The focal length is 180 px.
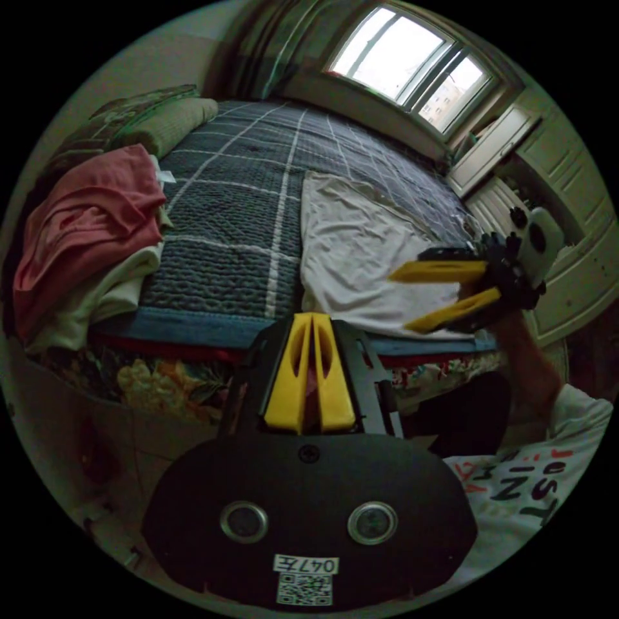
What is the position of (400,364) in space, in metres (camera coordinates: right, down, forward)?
(0.163, 0.093, 0.306)

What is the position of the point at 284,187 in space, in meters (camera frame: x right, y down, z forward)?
(-0.067, -0.303, 0.372)

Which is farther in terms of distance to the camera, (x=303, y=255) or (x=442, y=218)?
(x=442, y=218)

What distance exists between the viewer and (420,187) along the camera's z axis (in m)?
0.948

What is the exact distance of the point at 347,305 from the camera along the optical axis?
0.288 meters

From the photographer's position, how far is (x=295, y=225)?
1.069 ft

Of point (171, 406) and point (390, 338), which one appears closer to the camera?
point (171, 406)

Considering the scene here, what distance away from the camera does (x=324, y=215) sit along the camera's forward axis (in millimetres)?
371

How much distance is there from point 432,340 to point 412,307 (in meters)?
0.092

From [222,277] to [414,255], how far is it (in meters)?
0.505

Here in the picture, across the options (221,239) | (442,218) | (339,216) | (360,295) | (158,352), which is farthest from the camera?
(442,218)

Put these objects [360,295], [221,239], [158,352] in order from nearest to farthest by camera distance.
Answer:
[158,352] → [221,239] → [360,295]

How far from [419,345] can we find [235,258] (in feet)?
1.215

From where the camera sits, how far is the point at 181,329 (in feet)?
0.607

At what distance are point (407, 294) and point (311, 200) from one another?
0.304m

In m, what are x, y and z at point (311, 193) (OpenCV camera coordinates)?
(0.000, -0.298, 0.391)

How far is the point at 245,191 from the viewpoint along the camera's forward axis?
1.044 ft

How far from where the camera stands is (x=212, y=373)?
0.633 feet

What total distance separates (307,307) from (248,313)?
8.0 cm

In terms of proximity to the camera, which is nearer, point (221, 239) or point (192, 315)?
point (192, 315)

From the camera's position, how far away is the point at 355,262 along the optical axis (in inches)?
13.37

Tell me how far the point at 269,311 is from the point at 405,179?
1272 millimetres

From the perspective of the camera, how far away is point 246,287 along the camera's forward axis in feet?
0.771
